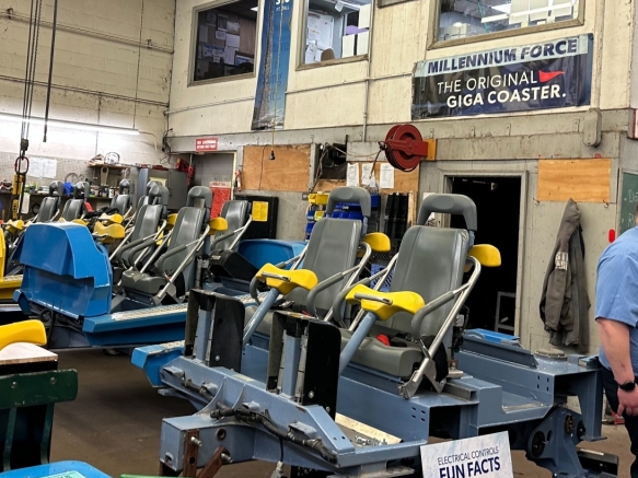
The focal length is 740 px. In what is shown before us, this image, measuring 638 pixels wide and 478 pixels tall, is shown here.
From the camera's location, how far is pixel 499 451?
2892 mm

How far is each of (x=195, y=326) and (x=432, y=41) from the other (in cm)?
533

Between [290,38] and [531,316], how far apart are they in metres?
4.95

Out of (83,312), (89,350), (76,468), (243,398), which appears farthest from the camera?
(89,350)

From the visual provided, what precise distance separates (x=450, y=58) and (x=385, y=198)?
1616 millimetres

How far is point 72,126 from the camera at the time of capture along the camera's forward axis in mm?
10726

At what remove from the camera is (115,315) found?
5.04 metres

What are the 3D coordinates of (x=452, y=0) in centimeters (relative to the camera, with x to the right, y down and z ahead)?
(144, -257, 786)

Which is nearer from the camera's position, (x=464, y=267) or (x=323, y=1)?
(x=464, y=267)

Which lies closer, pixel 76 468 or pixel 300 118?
pixel 76 468

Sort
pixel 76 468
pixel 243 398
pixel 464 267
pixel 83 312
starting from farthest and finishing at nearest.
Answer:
pixel 83 312
pixel 464 267
pixel 243 398
pixel 76 468

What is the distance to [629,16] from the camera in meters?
6.26

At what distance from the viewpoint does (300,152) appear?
931cm

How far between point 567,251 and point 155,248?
350cm

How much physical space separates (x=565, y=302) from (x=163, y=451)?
14.4 feet

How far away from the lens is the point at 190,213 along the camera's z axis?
650 cm

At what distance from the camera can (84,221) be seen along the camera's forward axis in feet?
27.2

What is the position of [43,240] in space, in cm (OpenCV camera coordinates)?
(-200, 1, 524)

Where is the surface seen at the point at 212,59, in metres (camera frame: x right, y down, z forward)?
(-1.67, -2.83, 11.33)

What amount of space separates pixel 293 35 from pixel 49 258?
551 centimetres

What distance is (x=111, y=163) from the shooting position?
10.9 m

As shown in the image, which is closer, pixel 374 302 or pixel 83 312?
pixel 374 302

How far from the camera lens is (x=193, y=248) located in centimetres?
604
